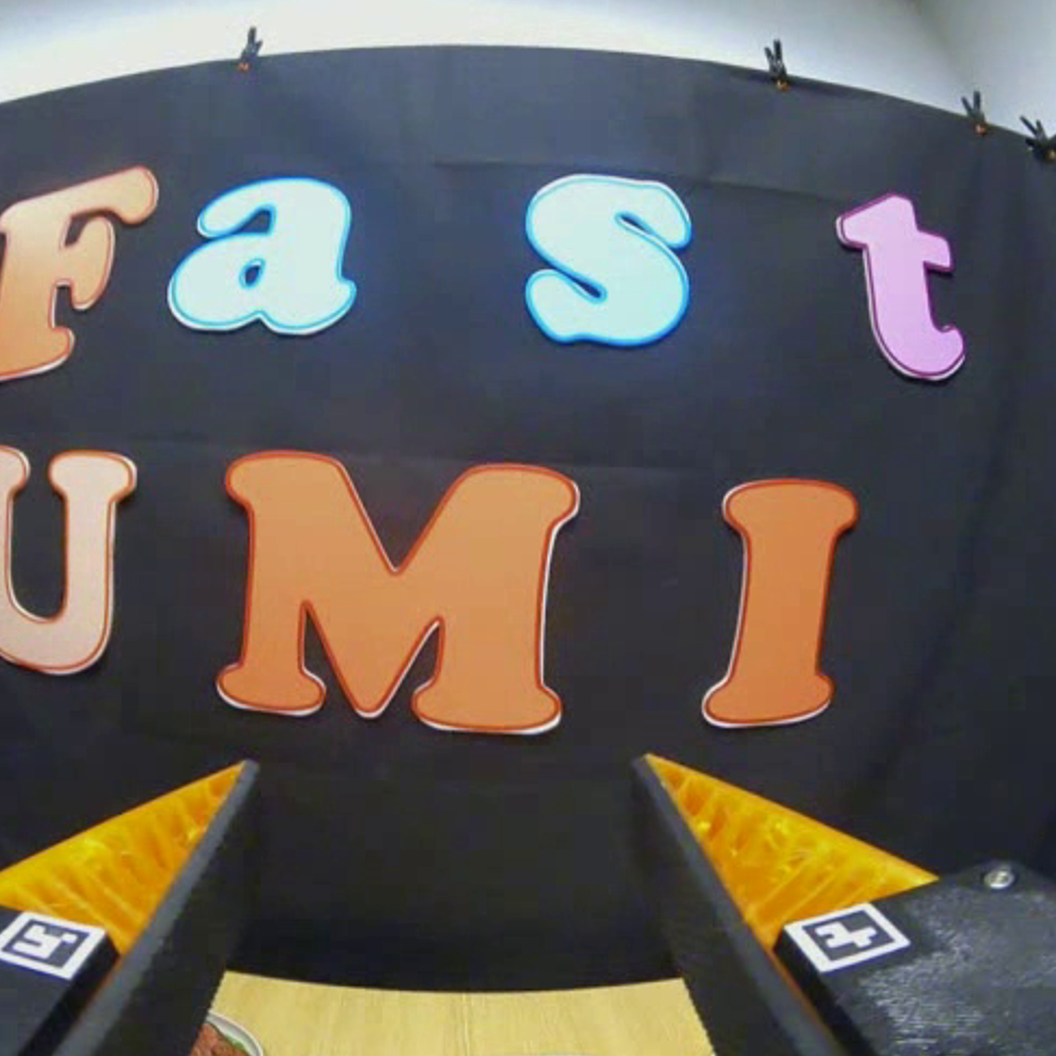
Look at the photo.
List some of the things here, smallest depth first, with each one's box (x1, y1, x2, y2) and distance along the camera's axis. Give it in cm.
- orange letter: [702, 480, 858, 728]; 67.1 cm
- orange letter: [217, 452, 578, 734]; 67.6 cm
- pink letter: [837, 193, 965, 382]; 72.8 cm
- light blue letter: [524, 174, 691, 345]; 72.9 cm
- light blue letter: [167, 178, 356, 335]; 74.4 cm

